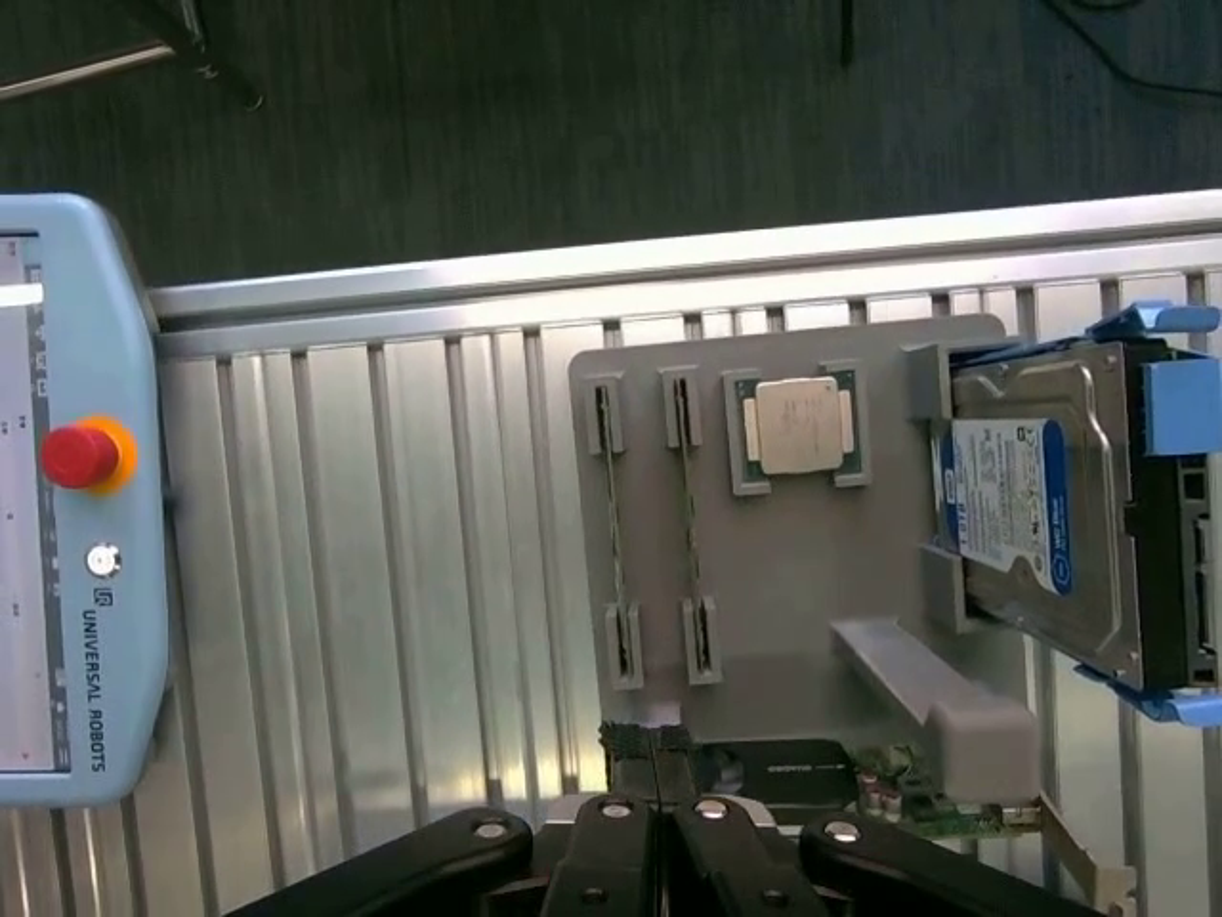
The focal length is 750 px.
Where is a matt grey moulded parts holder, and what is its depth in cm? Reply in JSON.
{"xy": [764, 593], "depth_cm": 36.4}
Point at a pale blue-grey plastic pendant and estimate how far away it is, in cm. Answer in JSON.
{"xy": [86, 633], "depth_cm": 35.9}
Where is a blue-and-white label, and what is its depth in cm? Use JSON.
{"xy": [1032, 518], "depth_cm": 26.4}
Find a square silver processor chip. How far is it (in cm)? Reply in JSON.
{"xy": [797, 426], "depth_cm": 34.7}
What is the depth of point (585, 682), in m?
0.38
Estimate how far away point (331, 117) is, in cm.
120.1
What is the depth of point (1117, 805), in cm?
36.9
